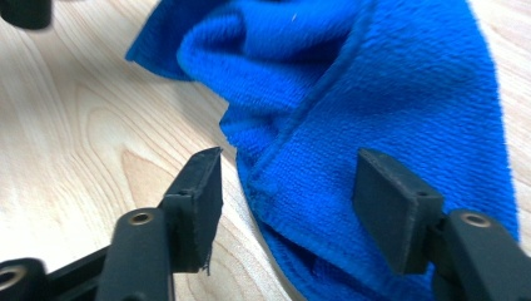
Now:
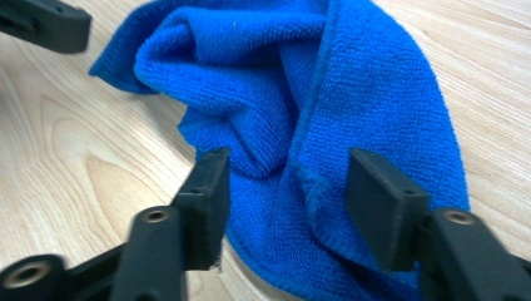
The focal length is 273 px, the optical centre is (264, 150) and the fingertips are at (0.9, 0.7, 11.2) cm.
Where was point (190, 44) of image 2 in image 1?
[240, 37]
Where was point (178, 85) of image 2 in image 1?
[222, 82]
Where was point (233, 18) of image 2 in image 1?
[294, 10]
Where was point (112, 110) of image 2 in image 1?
[147, 102]
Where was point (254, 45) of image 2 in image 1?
[314, 42]
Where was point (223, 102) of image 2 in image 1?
[268, 104]
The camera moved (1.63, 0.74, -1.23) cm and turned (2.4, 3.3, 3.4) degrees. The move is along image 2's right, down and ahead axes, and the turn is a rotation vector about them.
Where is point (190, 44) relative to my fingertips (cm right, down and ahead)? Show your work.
Match in image 1: (240, 37)
Lens distortion: small
Without the rotation = (240, 37) rotated by (-2.4, -3.3, -3.4) degrees = (218, 51)
Parallax in x = 218 − 190 = 28 px
Pixels from centre = 218 − 264 = -46 px
Depth = (focal length × move right − pixels from centre × move ahead) ÷ parallax = (273 × 1.63 − (-46) × (-1.23)) ÷ 28 = (444.99 − 56.58) ÷ 28 = 388.41 ÷ 28 = 13.9 cm
Right of the camera = (x − centre x) × depth ÷ focal length = (190 − 264) × 13.9 ÷ 273 = -3.8 cm
Down from the camera = (y − centre y) × depth ÷ focal length = (44 − 150) × 13.9 ÷ 273 = -5.4 cm
Offset = (right, down, depth) − fingertips = (-3.8, -5.4, 13.9) − (0.9, 0.7, 11.2) = (-4.7, -6.1, 2.7) cm
If I closed now, would that point be between the fingertips? no
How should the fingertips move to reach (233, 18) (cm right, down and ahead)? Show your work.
Match in image 1: (294, 10)
Lens distortion: small
Without the rotation = (294, 10) rotated by (-2.4, -3.3, -3.4) degrees = (270, 24)
Parallax in x = 270 − 233 = 37 px
Pixels from centre = 270 − 264 = 6 px
Depth = (focal length × move right − pixels from centre × move ahead) ÷ parallax = (273 × 1.63 − 6 × (-1.23)) ÷ 37 = (444.99 − (-7.38)) ÷ 37 = 452.37 ÷ 37 = 12.2 cm
Right of the camera = (x − centre x) × depth ÷ focal length = (233 − 264) × 12.2 ÷ 273 = -1.4 cm
Down from the camera = (y − centre y) × depth ÷ focal length = (18 − 150) × 12.2 ÷ 273 = -5.9 cm
Offset = (right, down, depth) − fingertips = (-1.4, -5.9, 12.2) − (0.9, 0.7, 11.2) = (-2.3, -6.6, 1.0) cm
If I closed now, would that point be between the fingertips? no
